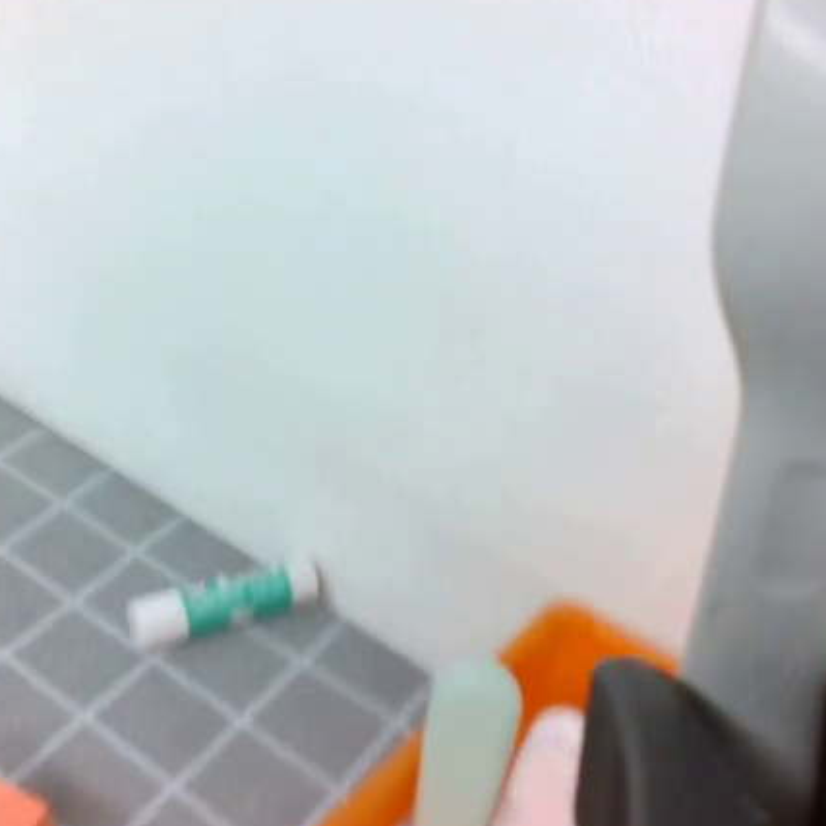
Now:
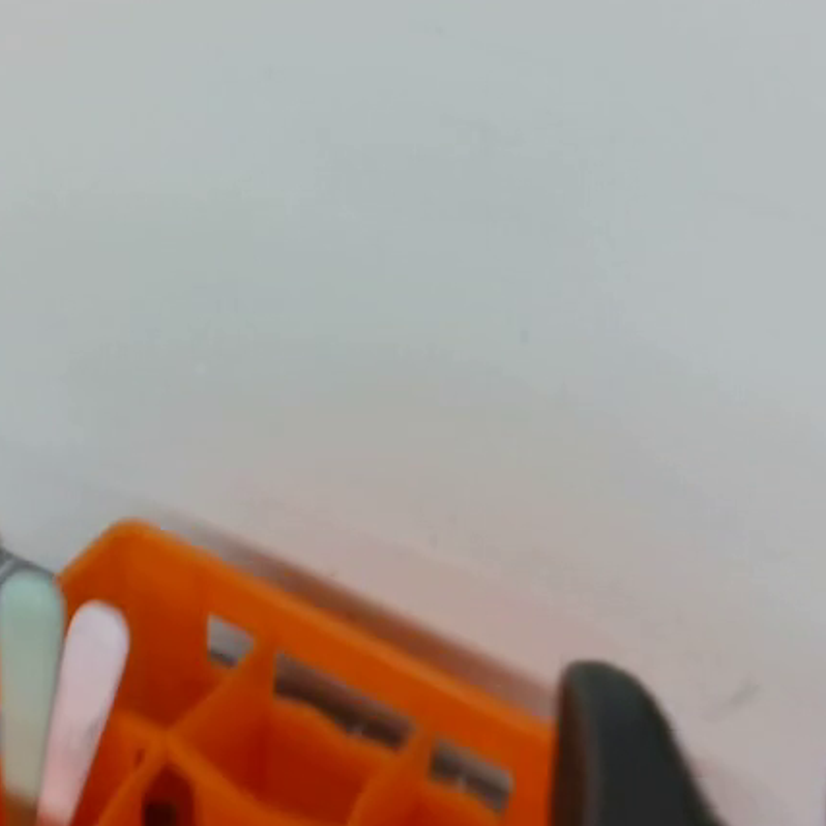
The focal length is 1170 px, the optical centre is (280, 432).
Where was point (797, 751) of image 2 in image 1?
out of view
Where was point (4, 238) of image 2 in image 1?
[443, 247]
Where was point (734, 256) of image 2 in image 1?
out of view
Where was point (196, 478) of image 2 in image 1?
[621, 559]
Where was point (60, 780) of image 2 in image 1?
out of view
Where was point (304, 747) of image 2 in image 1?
out of view
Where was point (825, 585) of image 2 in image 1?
out of view
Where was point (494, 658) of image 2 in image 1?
out of view
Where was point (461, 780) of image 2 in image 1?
out of view
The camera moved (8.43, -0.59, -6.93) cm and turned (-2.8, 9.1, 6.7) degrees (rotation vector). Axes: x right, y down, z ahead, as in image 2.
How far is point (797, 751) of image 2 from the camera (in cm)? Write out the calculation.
Match in image 1: out of view, so can't triangulate
Depth by eye: about 41.5 cm
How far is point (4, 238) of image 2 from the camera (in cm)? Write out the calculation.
Match in image 1: (443, 247)
Lens distortion: small
With the camera's turn undone = (443, 247) rotated by (2.8, -9.1, -6.7) degrees = (231, 183)
Shift in x = 231 - 4 = 227 px
Pixels from centre = 231 - 280 = -49 px
Depth = (focal length * move right - pixels from centre * move ahead) / shift = (1170 * 8.43 - (-49) * (-6.93)) / 227 = (9863.1 - 339.57) / 227 = 9523.53 / 227 = 42.0 cm
